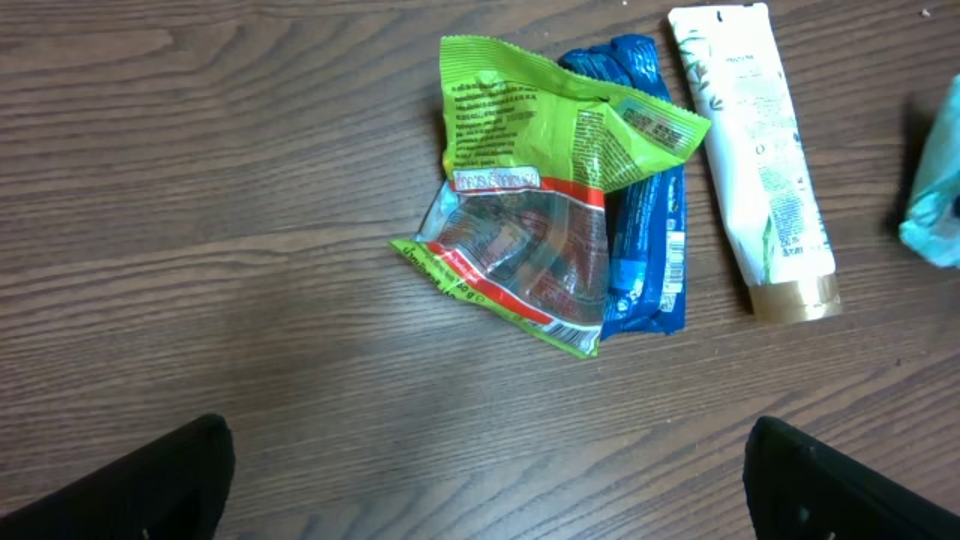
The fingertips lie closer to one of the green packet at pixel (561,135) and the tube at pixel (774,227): the green packet.
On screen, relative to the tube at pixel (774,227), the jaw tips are lower.
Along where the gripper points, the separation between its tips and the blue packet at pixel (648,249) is 7 inches.
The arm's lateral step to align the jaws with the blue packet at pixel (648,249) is 4 inches to the right.
